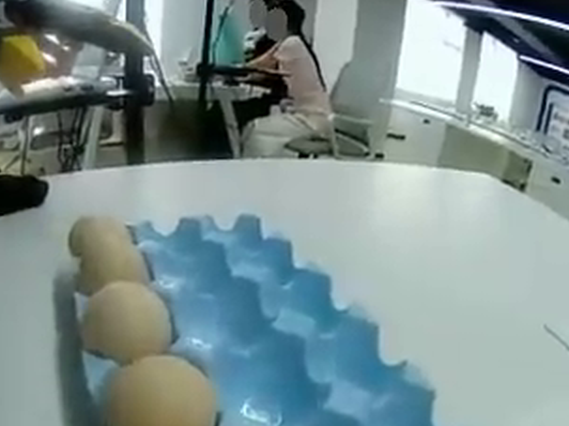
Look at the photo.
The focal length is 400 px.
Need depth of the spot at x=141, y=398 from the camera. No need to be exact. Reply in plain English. Its depth is about 0.1 meters.
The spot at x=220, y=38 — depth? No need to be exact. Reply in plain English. It's about 1.6 meters away.
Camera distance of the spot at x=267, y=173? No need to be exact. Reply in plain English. Close to 0.5 meters.
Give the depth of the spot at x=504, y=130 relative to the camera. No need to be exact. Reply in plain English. 5.0 meters.
